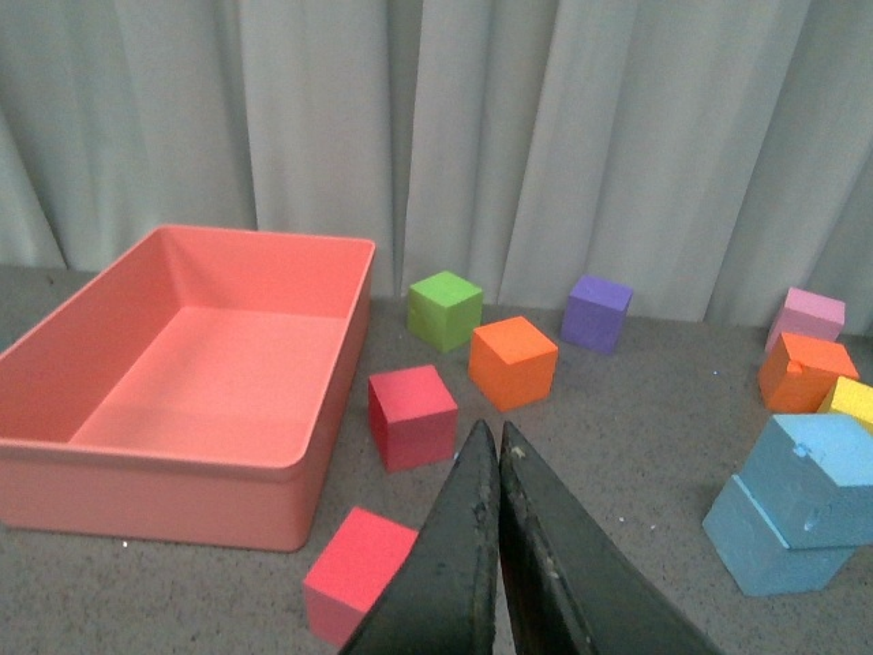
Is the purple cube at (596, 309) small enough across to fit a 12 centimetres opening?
Yes.
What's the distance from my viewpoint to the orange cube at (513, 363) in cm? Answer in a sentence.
The z-distance from the camera to the orange cube at (513, 363) is 49.7 centimetres.
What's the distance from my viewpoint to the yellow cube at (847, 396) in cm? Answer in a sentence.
The distance between the lens and the yellow cube at (847, 396) is 47.9 centimetres.
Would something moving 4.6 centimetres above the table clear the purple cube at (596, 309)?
No.
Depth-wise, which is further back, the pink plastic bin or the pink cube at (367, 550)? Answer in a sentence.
Between the pink cube at (367, 550) and the pink plastic bin, the one that lies farther from the camera is the pink plastic bin.
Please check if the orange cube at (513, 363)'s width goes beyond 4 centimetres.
Yes.
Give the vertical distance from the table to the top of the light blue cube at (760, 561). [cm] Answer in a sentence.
Measured up from the table, the highest point of the light blue cube at (760, 561) is at 5.5 centimetres.
